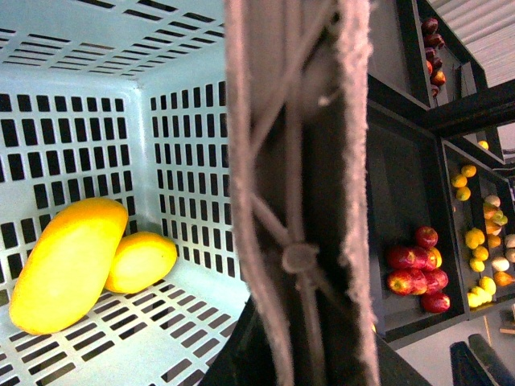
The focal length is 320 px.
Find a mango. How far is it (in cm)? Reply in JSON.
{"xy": [65, 273], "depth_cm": 23.2}
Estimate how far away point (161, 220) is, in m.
0.336
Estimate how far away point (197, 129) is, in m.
0.281
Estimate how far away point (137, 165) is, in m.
0.325
